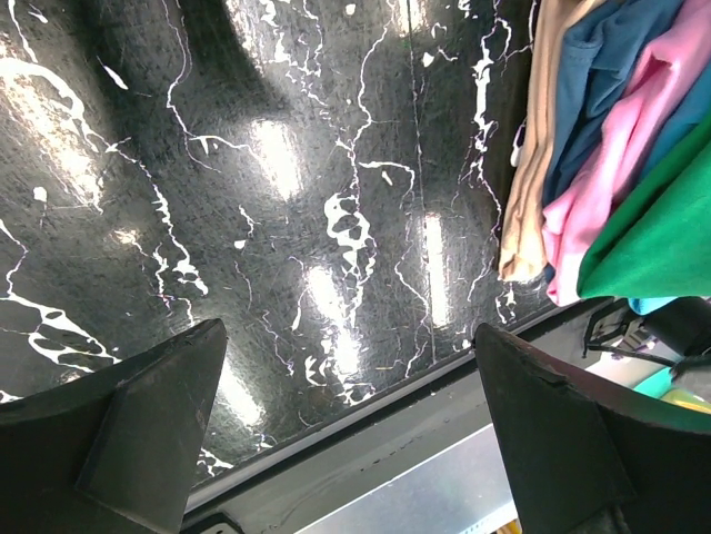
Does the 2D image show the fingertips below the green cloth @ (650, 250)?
Yes.
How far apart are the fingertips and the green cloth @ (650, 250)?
Approximately 6.9 inches.
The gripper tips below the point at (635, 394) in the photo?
No.
